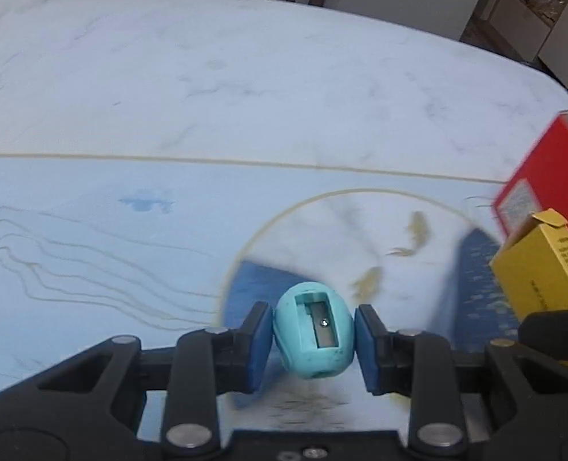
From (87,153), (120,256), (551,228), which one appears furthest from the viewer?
(87,153)

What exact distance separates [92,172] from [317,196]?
0.537 ft

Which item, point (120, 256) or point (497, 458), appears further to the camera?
point (120, 256)

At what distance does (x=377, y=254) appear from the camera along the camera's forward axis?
0.287 m

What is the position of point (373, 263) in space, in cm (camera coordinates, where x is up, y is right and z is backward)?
(-2.2, 5.9, -28.1)

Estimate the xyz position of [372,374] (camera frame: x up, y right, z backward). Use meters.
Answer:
(-0.039, 0.024, -0.110)

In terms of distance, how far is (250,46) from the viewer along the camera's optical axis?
41.7 cm

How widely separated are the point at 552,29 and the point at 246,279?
9.053 ft

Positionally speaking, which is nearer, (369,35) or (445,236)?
(445,236)

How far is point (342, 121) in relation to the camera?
1.207 ft

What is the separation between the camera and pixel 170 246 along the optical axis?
25.9 centimetres

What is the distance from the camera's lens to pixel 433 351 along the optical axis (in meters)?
0.091

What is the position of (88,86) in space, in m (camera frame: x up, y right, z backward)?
(0.125, -0.175, -0.335)

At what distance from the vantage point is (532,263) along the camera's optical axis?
0.150 metres

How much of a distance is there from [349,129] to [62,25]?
33.7cm

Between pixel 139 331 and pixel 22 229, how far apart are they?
0.108m

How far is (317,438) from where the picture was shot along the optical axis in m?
0.061

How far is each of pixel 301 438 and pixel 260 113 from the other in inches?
12.58

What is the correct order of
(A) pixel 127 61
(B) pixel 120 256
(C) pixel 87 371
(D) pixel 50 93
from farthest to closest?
(A) pixel 127 61 > (D) pixel 50 93 > (B) pixel 120 256 > (C) pixel 87 371

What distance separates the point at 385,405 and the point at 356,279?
0.084 meters

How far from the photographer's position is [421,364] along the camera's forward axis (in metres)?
0.086

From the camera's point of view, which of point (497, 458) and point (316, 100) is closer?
point (497, 458)

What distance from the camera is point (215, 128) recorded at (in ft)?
1.085
